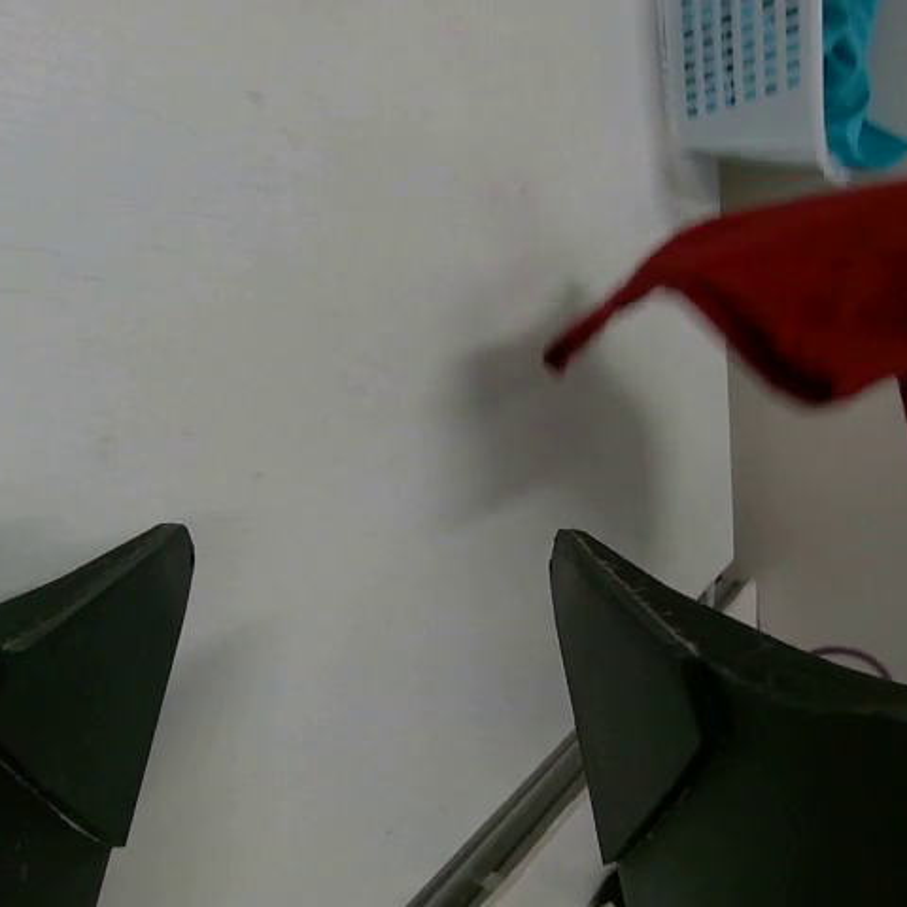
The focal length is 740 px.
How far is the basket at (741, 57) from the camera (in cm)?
48.5
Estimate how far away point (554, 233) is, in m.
0.398
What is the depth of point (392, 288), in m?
0.284
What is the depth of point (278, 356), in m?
0.237
